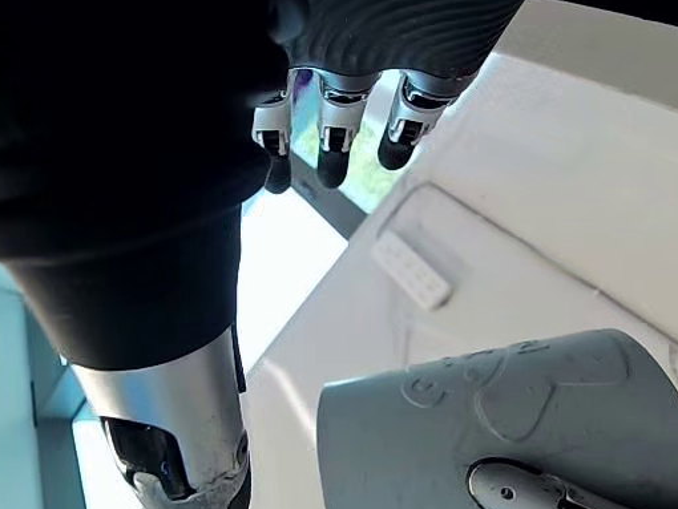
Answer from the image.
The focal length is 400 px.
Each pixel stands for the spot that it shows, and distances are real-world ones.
> Find the distance between point (152, 481) and point (372, 60).
Straight line: 10.3 centimetres.
> Say whether point (347, 88) sits closer to the lens than point (186, 499) does. Return a boolean.
false
> Let me know the depth of point (585, 363).
14.5 centimetres from the camera.
